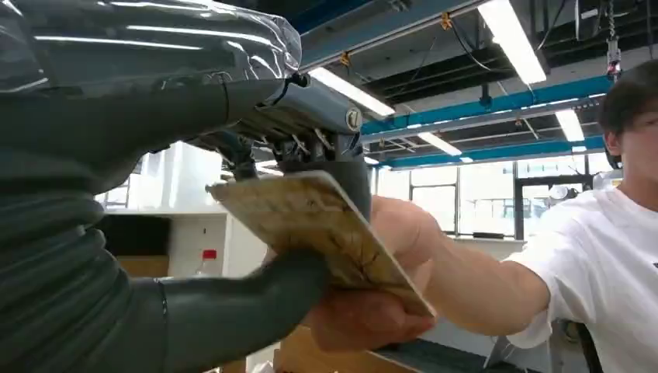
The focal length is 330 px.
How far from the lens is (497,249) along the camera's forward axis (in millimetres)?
2427

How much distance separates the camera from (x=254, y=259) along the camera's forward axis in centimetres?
49.1
